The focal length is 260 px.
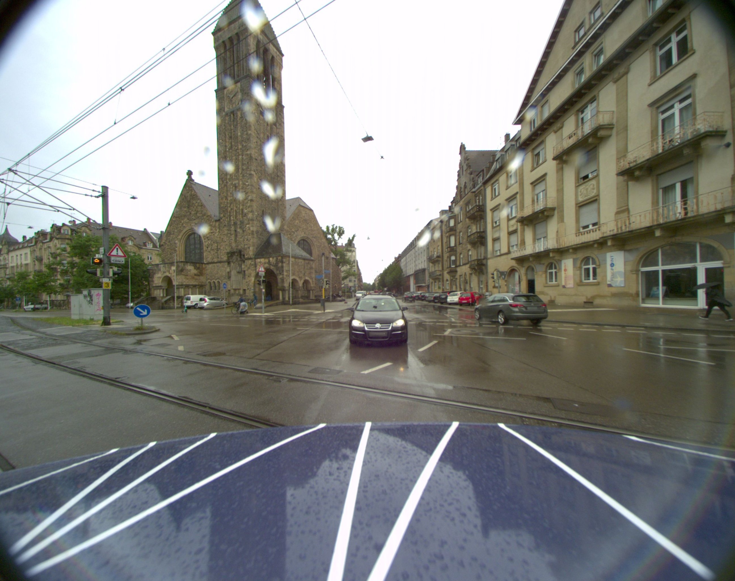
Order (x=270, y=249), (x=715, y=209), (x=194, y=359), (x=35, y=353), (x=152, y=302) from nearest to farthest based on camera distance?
(x=194, y=359) → (x=35, y=353) → (x=715, y=209) → (x=270, y=249) → (x=152, y=302)

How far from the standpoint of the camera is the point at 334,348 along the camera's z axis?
25.9ft

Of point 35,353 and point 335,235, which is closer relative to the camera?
point 35,353

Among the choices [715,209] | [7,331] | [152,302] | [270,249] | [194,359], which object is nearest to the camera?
[194,359]

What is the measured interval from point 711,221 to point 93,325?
3158 cm

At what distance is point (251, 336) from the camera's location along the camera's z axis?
1037 cm

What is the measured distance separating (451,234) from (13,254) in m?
120

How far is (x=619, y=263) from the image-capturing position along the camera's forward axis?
16056mm

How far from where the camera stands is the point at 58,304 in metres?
47.9

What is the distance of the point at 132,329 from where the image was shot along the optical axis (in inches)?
510

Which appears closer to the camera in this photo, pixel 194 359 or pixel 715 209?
pixel 194 359

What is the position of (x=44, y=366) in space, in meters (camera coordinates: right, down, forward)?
(-8.22, 1.85, 6.55)

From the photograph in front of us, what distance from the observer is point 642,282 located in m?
15.0

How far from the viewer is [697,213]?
1159cm

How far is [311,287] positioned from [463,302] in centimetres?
2272

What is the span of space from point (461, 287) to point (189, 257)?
4610 cm

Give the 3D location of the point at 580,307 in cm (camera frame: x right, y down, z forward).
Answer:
(1564, 106, 1904)

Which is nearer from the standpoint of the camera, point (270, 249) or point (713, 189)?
point (713, 189)

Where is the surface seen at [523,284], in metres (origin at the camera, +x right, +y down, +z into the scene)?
(15.59, -0.89, 25.99)

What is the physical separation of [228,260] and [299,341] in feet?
116

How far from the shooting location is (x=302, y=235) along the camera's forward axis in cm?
4890

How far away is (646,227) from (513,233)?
14287 millimetres

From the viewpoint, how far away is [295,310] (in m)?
27.2
